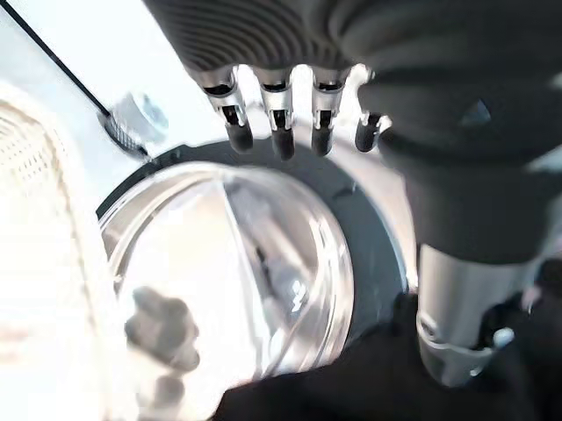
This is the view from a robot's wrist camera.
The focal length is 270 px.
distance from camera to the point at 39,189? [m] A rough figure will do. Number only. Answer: 0.25
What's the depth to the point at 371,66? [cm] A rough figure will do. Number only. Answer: 6
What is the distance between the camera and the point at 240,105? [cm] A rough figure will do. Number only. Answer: 14
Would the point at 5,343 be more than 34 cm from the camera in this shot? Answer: No.
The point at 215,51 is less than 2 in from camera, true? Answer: No.
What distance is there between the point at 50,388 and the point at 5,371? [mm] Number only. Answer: 34
